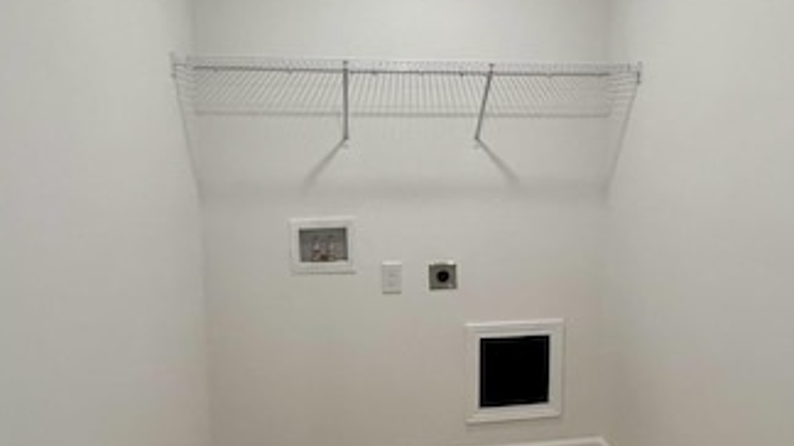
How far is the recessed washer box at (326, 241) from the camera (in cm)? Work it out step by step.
Endpoints: (290, 245), (354, 245)
Real size ≈ 24.7 cm
Size in the image = 354 − 290 = 64 px
Focal length ≈ 600 px
Depth = focal length × real size / size in the image = 600 × 24.7 / 64 = 231.6 cm
